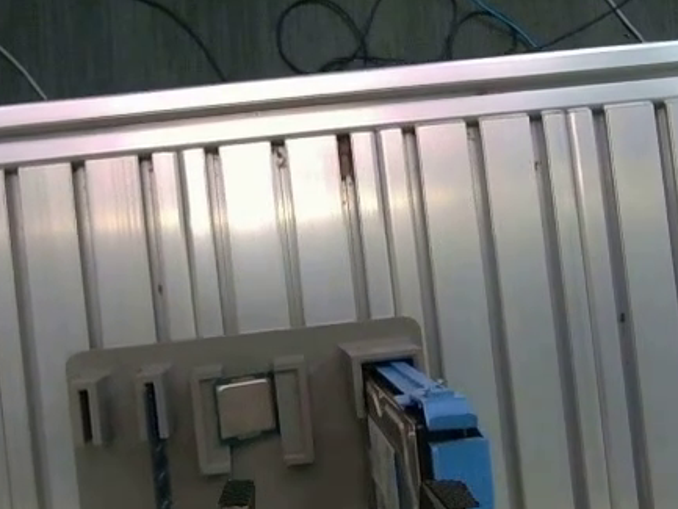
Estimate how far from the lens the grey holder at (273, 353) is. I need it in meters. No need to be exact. 0.36 meters
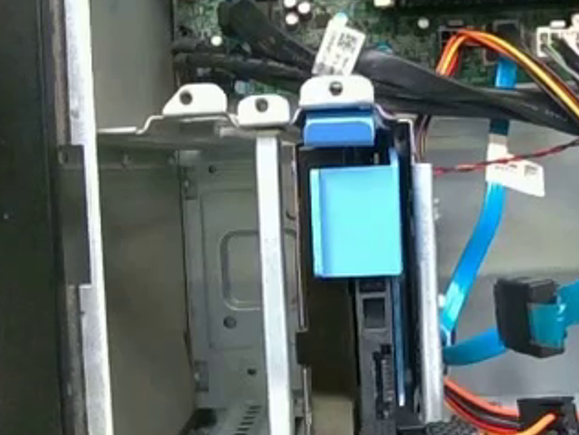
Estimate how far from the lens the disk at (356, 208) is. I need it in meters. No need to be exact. 0.17 meters
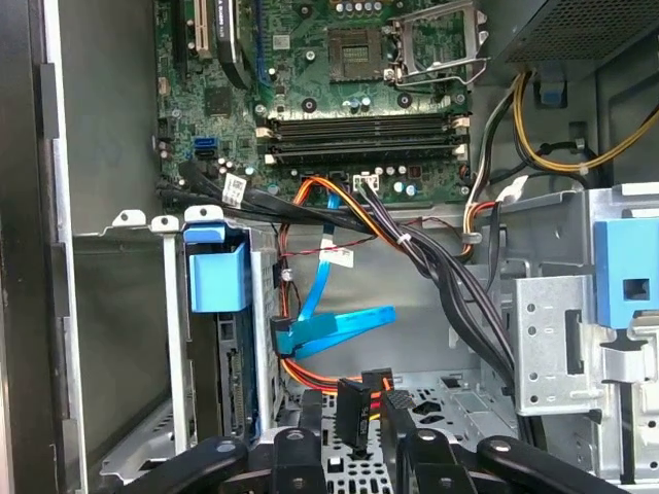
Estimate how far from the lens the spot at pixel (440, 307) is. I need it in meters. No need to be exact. 0.34 meters
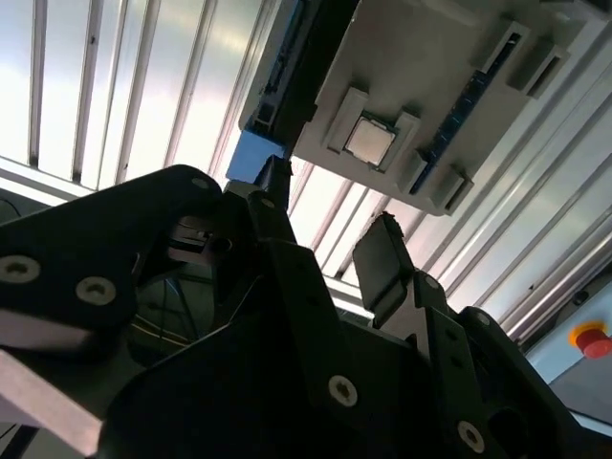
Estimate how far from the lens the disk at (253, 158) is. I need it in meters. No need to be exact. 0.17 meters
